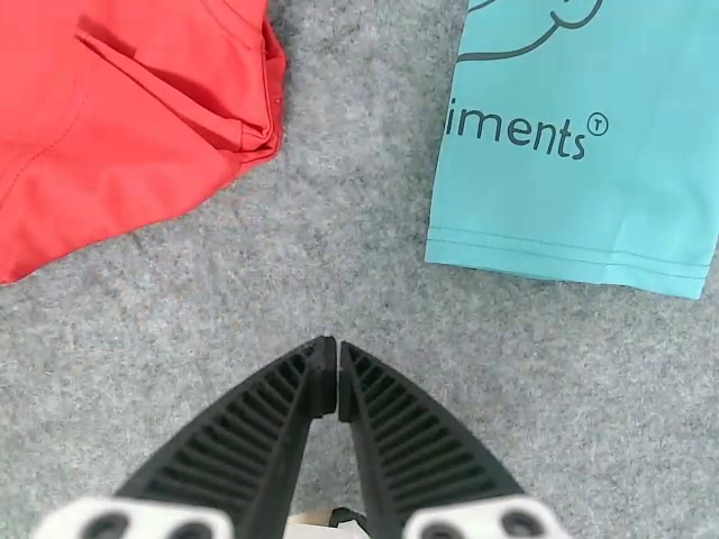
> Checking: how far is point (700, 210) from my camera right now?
244 mm
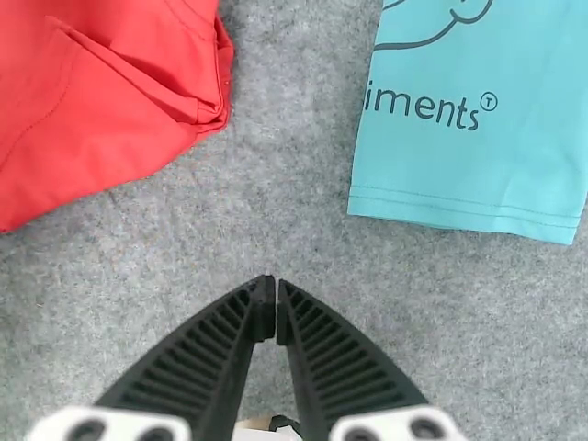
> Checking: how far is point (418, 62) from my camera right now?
241 mm
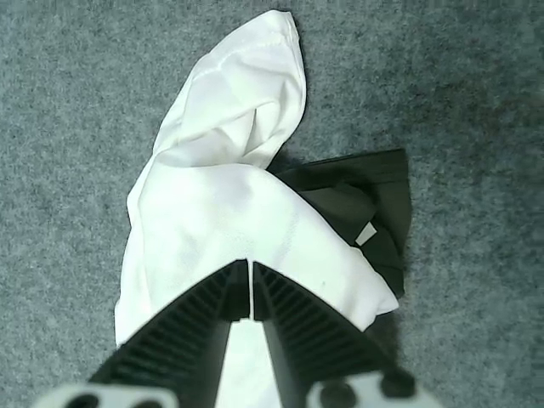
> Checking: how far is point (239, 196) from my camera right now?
216 mm
